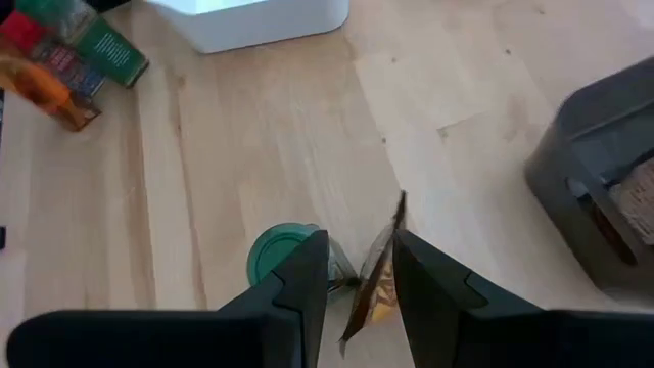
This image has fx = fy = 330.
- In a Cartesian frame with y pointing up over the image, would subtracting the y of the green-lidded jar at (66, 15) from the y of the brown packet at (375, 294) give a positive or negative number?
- Negative
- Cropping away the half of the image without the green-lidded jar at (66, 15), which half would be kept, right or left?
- Left
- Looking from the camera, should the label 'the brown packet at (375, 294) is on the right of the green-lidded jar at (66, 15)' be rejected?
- No
